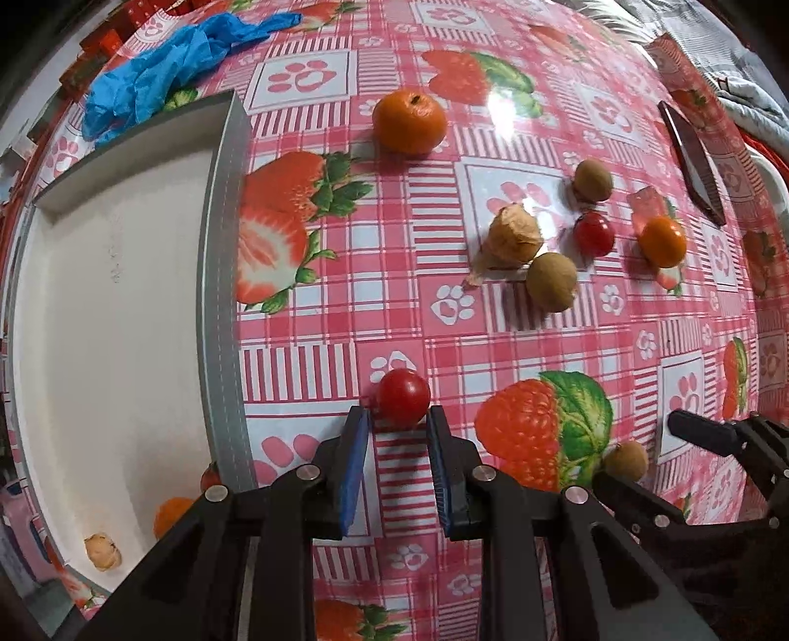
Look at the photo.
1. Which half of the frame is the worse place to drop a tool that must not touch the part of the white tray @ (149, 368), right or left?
left
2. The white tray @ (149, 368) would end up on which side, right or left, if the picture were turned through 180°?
right
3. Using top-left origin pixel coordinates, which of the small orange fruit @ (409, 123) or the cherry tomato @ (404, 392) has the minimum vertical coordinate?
the small orange fruit
